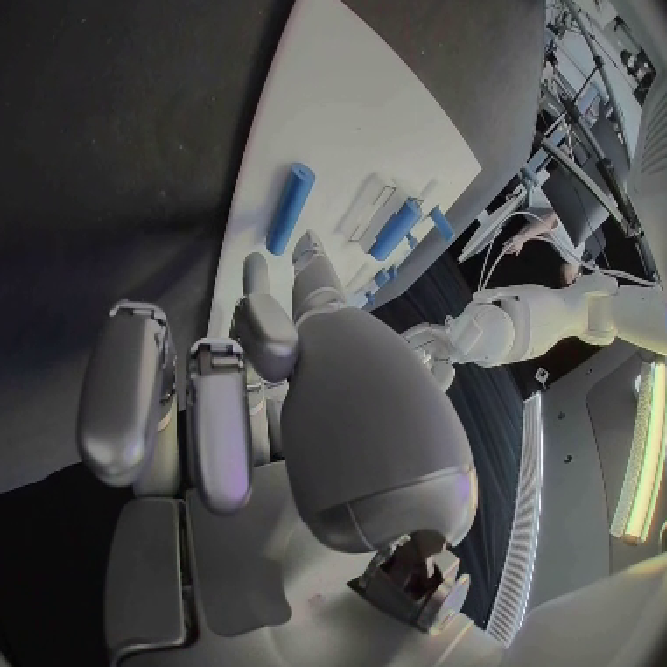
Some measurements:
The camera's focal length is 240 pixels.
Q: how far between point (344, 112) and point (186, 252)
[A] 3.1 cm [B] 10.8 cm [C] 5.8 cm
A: [B] 10.8 cm
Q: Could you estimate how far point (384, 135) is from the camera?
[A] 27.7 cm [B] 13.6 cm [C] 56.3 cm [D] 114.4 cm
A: [B] 13.6 cm
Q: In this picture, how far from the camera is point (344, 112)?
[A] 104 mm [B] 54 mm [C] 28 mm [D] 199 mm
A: [A] 104 mm
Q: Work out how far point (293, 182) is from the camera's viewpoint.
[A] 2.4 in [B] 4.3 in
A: [B] 4.3 in
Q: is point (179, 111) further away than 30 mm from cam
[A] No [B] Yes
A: [B] Yes
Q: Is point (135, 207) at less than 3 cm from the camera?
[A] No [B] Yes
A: [A] No
